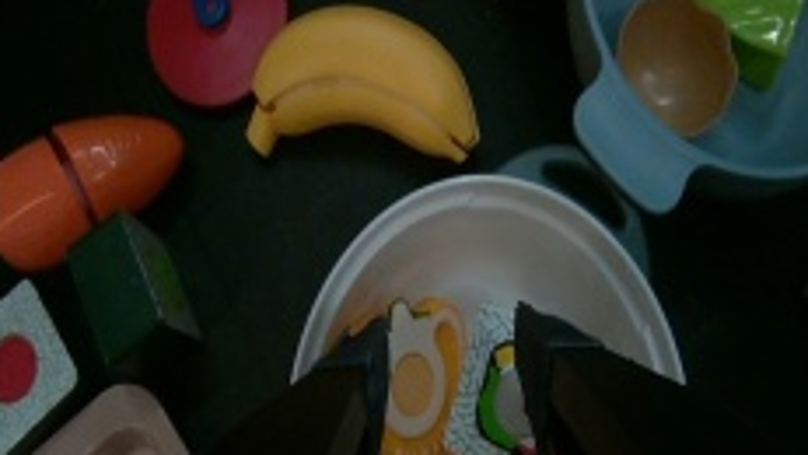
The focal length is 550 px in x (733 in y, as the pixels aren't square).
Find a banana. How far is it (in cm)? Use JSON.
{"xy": [330, 64], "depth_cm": 23.8}
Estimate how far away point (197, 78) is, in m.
0.261
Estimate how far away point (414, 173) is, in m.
0.254
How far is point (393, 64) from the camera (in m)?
0.237
